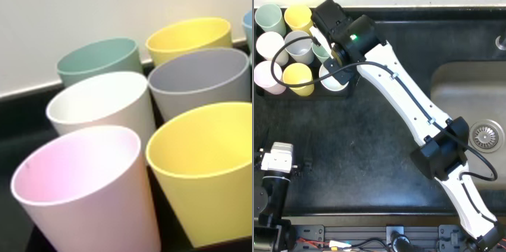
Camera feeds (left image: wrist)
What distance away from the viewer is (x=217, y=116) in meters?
0.29

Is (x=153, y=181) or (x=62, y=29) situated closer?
(x=153, y=181)

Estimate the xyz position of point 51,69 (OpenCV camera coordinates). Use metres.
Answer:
(-0.076, -0.061, 0.547)

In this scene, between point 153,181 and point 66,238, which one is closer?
point 66,238

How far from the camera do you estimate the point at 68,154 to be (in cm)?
31.3

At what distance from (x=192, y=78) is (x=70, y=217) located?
17.2cm

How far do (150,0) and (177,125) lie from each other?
242 mm

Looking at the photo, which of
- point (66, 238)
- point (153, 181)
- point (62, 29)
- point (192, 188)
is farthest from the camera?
point (62, 29)

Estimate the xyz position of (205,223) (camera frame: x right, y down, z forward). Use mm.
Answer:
(45, 54, 259)

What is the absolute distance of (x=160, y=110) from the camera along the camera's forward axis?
362 mm

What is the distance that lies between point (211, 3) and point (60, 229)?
0.31 meters

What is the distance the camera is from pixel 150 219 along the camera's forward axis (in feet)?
0.95

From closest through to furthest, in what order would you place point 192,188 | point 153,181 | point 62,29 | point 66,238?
point 192,188 < point 66,238 < point 153,181 < point 62,29

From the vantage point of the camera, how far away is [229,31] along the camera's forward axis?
43.5 cm

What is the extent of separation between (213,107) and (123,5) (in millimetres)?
246

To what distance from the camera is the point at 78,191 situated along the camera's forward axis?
0.32 m

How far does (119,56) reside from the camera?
19.42 inches

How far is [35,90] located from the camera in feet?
1.81

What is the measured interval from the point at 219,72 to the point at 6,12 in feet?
0.83

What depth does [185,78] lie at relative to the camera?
15.09 inches

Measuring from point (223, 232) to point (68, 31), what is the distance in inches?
12.94

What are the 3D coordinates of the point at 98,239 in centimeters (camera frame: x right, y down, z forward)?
(-1.4, 6.3, 26.9)
